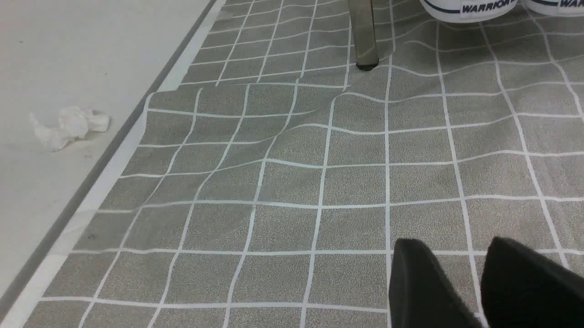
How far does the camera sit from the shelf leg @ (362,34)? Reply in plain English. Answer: From the viewpoint of this photo, the shelf leg @ (362,34) is 0.390 metres away.
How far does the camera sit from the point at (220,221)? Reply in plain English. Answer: From the viewpoint of this photo, the point at (220,221) is 0.306 metres away.
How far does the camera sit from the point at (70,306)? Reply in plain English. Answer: From the viewpoint of this photo, the point at (70,306) is 0.280 metres away.
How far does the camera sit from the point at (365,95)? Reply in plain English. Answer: From the viewpoint of this photo, the point at (365,95) is 0.373 metres away.
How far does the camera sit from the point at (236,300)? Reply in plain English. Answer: From the viewpoint of this photo, the point at (236,300) is 0.256 metres away.
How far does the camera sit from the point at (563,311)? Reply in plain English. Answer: From the viewpoint of this photo, the point at (563,311) is 0.087 metres away.
